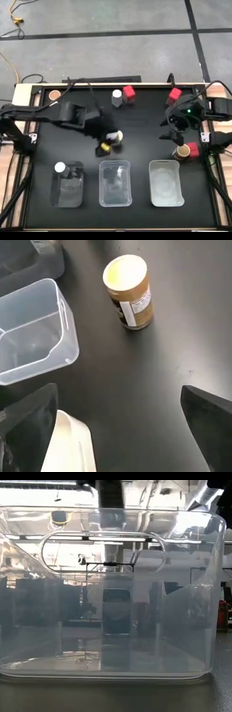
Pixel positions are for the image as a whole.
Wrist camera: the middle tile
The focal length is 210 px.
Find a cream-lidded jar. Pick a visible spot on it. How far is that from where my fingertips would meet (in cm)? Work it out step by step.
Where the fingertips would meet: pixel (121, 392), depth: about 10.9 cm
Cream-lidded jar: pixel (129, 292), depth: about 27.2 cm
Ahead = object depth - fingertip depth = 27.2 - 10.9 = 16.3 cm
Right of the fingertips: about 2.5 cm
Down from the fingertips: about -10.3 cm
Straight-line distance = sqrt(ahead^2 + right^2 + down^2) = sqrt(16.3^2 + 2.5^2 + (-10.3)^2) = 19.4 cm
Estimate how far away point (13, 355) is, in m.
0.43
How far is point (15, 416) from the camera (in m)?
0.07
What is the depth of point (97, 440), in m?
0.32
